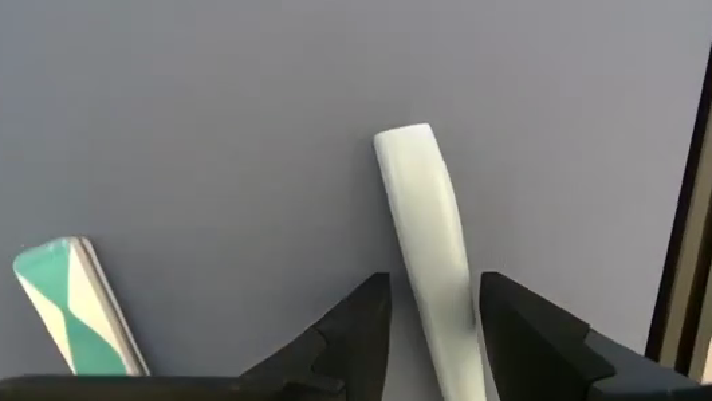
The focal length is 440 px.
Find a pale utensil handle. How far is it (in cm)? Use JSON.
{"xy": [429, 242], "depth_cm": 10.1}
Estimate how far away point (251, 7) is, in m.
0.096
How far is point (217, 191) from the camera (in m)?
0.097
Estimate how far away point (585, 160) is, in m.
0.122
